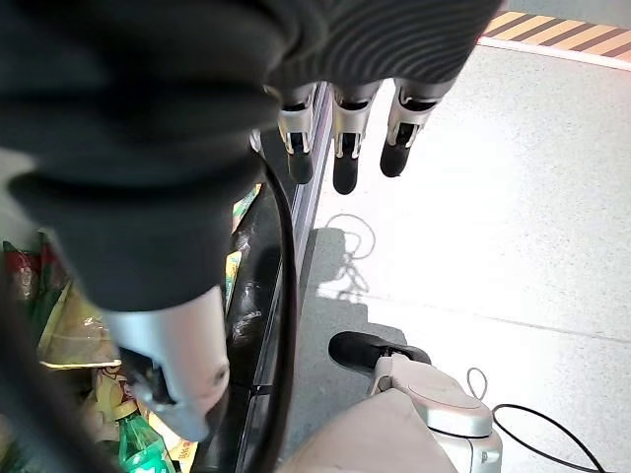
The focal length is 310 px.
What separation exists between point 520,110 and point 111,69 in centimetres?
83.5

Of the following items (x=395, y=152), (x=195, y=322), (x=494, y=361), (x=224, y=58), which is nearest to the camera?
(x=224, y=58)

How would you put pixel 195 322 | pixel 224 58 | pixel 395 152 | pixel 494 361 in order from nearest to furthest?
pixel 224 58, pixel 195 322, pixel 395 152, pixel 494 361

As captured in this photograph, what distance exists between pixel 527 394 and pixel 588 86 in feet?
2.173

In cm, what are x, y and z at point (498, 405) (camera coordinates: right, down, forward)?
(36.5, 28.4, 57.5)

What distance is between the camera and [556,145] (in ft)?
2.127

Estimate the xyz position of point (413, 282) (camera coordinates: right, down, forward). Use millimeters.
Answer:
(228, 62, 627)

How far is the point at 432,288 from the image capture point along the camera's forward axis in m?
0.622

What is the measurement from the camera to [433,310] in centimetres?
61.4

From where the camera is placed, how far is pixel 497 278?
61.6cm

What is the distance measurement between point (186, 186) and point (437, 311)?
636 millimetres

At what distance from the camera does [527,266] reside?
615mm

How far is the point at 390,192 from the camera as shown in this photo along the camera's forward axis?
2.162 ft

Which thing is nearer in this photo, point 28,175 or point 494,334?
point 28,175

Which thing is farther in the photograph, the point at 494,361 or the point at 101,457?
the point at 494,361

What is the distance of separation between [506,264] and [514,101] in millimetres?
356

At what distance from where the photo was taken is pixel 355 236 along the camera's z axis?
0.651 meters

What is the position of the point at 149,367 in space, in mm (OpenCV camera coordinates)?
(-42, 32, 86)

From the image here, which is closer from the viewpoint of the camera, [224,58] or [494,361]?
[224,58]

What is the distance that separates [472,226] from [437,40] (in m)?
0.649

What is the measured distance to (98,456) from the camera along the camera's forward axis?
2.65 inches

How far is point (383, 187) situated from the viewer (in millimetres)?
662

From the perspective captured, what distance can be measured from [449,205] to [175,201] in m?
0.674
